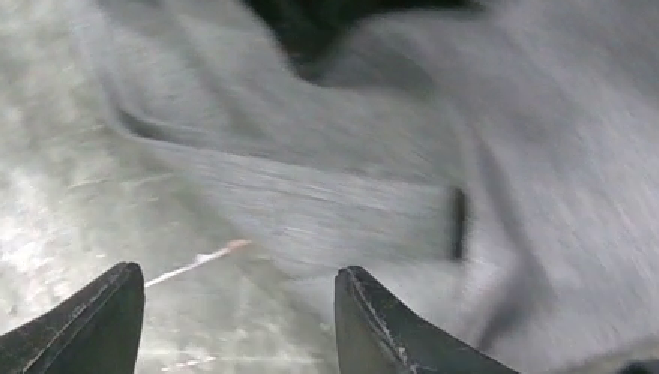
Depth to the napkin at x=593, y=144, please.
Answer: 26.4 centimeters
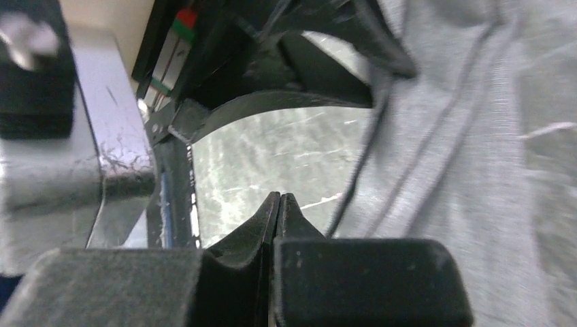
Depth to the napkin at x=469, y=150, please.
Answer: 15.1 centimeters
